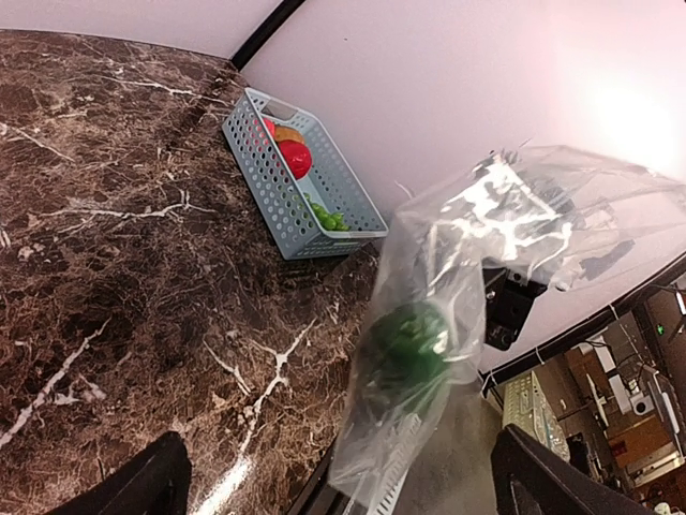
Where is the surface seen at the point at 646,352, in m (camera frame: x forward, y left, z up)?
(0.597, -0.703, -0.210)

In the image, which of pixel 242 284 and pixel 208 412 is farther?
pixel 242 284

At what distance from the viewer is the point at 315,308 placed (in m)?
0.507

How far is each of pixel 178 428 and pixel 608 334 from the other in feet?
2.747

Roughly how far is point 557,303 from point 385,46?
26.78 inches

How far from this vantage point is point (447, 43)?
65.7 centimetres

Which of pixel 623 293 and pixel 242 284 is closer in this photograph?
pixel 242 284

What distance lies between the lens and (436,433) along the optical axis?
0.545 meters

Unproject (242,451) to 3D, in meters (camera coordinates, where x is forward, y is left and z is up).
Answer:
(0.302, 0.084, -0.178)

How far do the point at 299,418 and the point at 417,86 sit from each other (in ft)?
2.202

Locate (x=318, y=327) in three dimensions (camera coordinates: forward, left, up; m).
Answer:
(0.488, 0.020, -0.092)

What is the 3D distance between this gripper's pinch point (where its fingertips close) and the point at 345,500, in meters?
0.332

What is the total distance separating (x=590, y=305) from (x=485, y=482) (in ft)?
1.444

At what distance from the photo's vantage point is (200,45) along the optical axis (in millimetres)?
700

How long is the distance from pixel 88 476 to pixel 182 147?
427 millimetres

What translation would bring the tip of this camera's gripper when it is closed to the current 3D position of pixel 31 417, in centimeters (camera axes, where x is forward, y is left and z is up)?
(9.1, 21.8, -5.9)

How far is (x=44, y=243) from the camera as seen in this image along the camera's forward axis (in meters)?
0.258

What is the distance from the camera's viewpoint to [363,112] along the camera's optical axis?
0.772m

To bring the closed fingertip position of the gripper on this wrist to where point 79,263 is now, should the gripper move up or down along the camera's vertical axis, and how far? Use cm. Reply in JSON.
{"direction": "up", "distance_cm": 5.0}

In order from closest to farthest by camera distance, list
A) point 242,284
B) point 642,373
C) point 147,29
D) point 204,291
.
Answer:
point 204,291, point 242,284, point 147,29, point 642,373

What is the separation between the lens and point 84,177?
0.324 meters

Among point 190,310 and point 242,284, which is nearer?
point 190,310

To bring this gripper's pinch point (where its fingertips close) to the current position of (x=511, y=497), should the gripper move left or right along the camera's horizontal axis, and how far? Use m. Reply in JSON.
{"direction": "right", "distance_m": 0.047}

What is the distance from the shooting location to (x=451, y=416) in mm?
610

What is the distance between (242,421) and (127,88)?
1.571ft

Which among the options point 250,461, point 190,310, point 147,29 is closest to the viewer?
point 250,461

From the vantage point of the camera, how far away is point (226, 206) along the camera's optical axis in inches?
19.06
